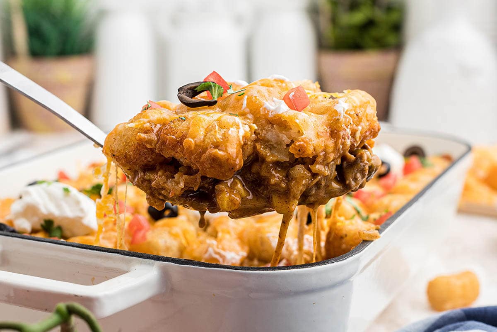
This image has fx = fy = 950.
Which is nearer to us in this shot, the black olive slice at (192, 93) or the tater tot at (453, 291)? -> black olive slice
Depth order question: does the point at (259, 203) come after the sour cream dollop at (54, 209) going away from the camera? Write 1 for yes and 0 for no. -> 0
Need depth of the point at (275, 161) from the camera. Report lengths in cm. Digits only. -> 37.1
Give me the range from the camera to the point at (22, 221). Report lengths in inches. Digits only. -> 18.1
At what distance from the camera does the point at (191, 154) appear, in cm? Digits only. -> 36.3
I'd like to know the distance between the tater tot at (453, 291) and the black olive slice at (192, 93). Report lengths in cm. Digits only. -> 18.3
